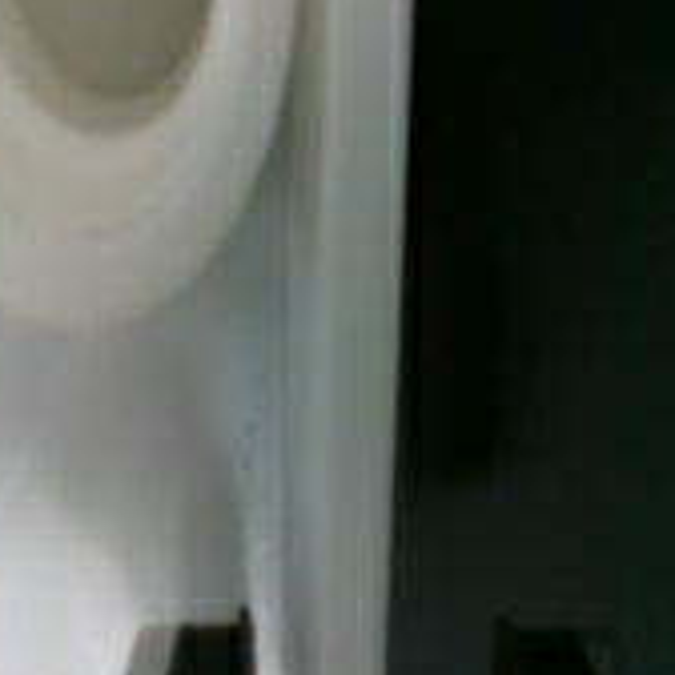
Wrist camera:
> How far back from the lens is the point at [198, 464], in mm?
about 87 millimeters
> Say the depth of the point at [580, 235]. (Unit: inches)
about 3.6 inches
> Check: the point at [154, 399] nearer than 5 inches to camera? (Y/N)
Y
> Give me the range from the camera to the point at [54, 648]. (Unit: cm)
about 8.8 centimeters
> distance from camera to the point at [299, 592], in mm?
about 87 millimeters
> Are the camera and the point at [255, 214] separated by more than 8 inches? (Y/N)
N
